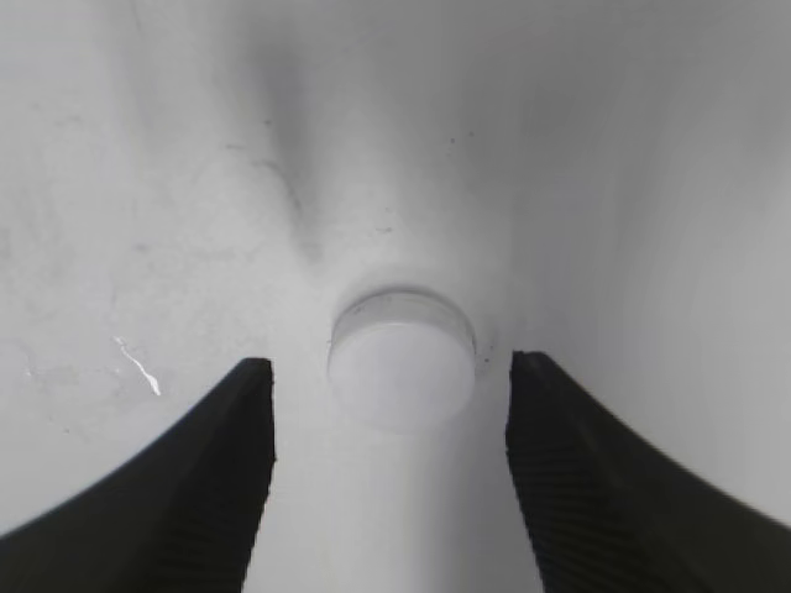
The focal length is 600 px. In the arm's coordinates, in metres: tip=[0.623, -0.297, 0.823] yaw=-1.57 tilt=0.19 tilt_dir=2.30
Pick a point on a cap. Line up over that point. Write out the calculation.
Cap: at (402, 360)
Where the gripper would land: (409, 304)
Gap right in the picture ≈ -0.002 m
Gap up in the picture ≈ -0.015 m
Picture right, in the arm's axes = (cos(yaw), sin(yaw)) = (cos(-1.57), sin(-1.57)) = (0.001, -1.000)
Picture up, in the arm's axes = (-sin(yaw), cos(yaw)) = (1.000, 0.001)
Move = gap right × picture right + gap up × picture up = -0.002 × (0.001, -1.000) + (-0.015) × (1.000, 0.001) = (-0.015, 0.002) m
Target = tip + move = (0.623, -0.297) + (-0.015, 0.002) = (0.608, -0.295) m
Distance to move = √((-0.015)² + 0.002²) = 0.015 m
Lined up before the move (within 0.02 m)? 0.015 < 0.02, so yes
